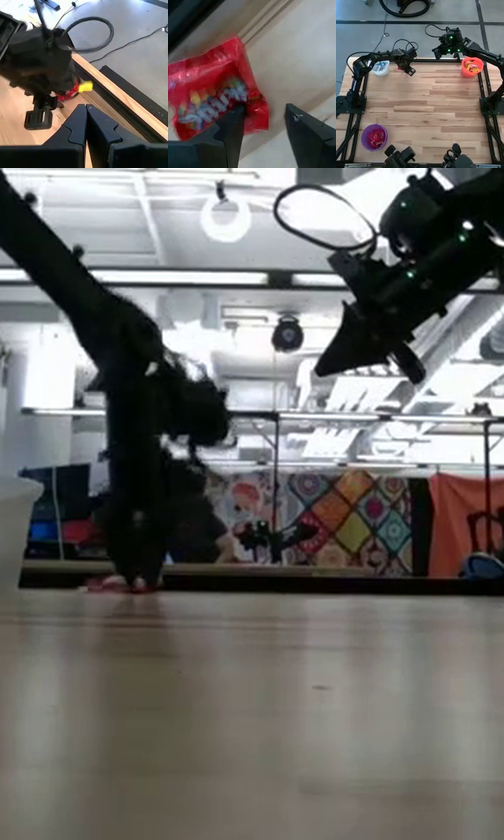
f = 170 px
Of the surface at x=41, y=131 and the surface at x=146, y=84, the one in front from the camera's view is the surface at x=41, y=131.
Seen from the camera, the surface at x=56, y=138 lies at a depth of 6.2 centimeters.
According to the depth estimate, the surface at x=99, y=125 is 7.5 centimeters from the camera.
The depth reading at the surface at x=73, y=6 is 219.1 centimeters.
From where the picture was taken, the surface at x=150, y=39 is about 155.7 centimeters away.
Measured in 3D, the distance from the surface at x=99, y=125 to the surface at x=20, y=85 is 22.8 centimeters.
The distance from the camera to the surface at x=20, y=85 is 27.1 centimeters.
